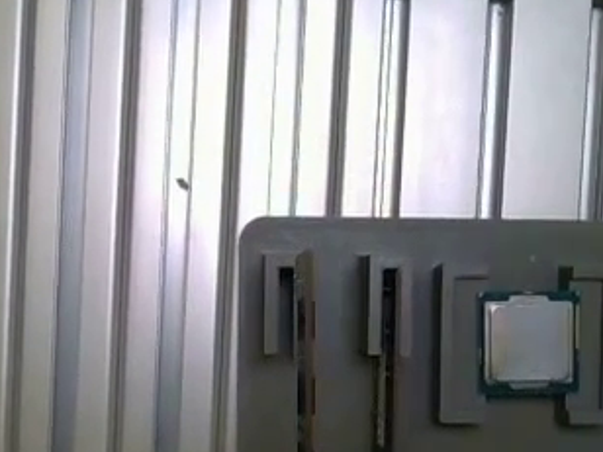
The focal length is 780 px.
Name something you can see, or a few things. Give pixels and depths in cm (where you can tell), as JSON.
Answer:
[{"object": "ram", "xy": [304, 415]}, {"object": "square processor chip", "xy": [523, 343], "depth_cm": 27.9}]

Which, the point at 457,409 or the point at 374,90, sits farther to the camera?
the point at 374,90

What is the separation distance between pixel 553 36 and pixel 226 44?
12.3 cm

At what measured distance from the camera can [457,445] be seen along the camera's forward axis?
11.29 inches

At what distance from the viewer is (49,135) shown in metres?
0.290

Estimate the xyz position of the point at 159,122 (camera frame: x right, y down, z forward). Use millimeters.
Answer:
(-54, -38, 294)

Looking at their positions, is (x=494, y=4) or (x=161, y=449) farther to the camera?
(x=494, y=4)

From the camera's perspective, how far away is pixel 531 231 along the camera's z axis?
0.966 feet

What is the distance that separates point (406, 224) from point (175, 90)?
0.100 m

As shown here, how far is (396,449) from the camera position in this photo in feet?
0.933

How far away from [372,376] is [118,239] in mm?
108

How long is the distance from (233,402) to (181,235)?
66 millimetres

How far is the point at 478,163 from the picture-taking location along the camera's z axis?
30.2 centimetres

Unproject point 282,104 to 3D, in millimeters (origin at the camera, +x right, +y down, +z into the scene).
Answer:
(-7, -45, 299)

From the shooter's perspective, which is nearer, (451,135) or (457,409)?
(457,409)

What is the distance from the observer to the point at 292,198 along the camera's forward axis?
295 millimetres

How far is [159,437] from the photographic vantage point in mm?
284

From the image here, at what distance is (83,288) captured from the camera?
0.940 feet
